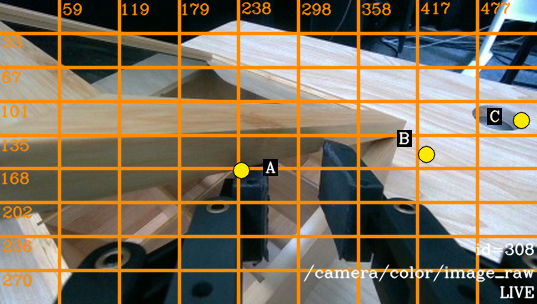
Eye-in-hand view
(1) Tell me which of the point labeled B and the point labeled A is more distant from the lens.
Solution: The point labeled B lies farther out.
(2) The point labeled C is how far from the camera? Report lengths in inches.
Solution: Roughly 12.7 inches from the viewpoint.
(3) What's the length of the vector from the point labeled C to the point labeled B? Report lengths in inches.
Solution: approx 5.3 inches
